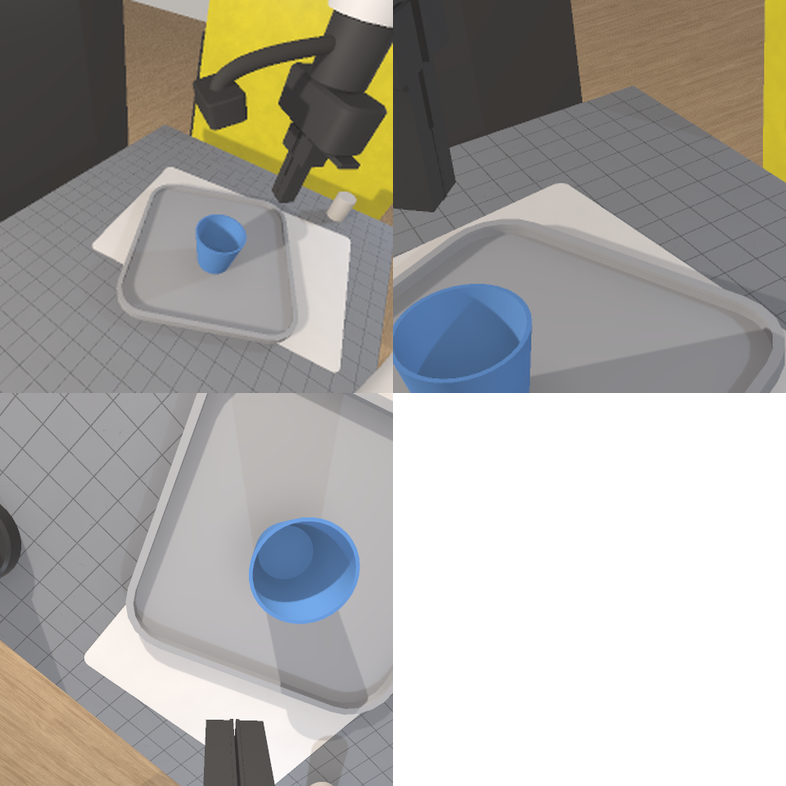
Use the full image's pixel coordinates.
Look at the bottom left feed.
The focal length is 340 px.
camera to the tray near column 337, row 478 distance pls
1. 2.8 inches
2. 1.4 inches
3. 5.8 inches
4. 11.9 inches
4.

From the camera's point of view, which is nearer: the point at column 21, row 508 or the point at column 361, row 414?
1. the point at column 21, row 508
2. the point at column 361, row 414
2.

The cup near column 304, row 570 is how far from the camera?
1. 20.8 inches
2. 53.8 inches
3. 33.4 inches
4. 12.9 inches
4.

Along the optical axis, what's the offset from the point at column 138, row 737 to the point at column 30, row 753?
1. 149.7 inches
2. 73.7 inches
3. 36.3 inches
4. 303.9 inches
3.

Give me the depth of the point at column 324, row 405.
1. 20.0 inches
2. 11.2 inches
2.

